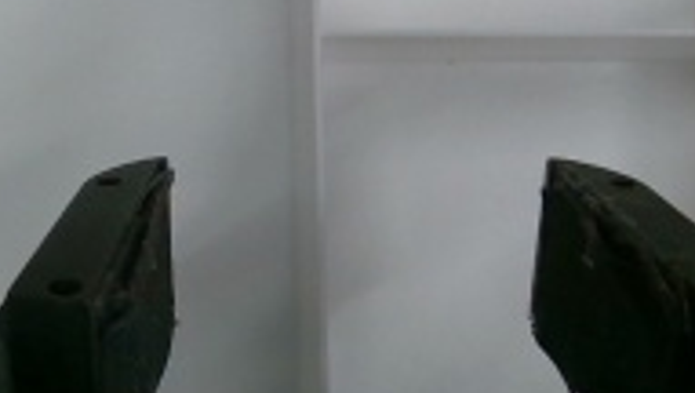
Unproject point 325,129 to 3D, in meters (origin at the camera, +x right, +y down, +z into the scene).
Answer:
(-0.004, -0.012, 0.139)

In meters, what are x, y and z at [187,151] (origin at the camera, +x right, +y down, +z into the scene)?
(-0.028, -0.008, 0.135)

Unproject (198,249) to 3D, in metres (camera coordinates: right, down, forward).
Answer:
(-0.026, 0.009, 0.136)

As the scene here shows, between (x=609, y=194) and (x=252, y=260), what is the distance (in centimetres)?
6.6

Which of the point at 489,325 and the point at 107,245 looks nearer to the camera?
the point at 107,245

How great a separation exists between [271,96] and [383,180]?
0.081ft

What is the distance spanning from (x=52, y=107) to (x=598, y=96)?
0.097m

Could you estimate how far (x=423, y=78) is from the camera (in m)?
0.142

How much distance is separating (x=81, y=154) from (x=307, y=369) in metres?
0.053

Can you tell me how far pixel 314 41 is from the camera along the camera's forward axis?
0.125 meters

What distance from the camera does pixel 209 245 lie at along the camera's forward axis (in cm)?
13.6

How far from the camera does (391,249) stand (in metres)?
0.142

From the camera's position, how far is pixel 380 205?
141 mm

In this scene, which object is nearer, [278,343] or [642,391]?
[642,391]

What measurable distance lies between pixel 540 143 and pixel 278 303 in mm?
55

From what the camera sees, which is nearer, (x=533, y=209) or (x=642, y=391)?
(x=642, y=391)

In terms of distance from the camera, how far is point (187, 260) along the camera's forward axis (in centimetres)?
13.6

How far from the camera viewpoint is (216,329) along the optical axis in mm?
137

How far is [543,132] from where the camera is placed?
146 millimetres

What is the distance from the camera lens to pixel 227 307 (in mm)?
137
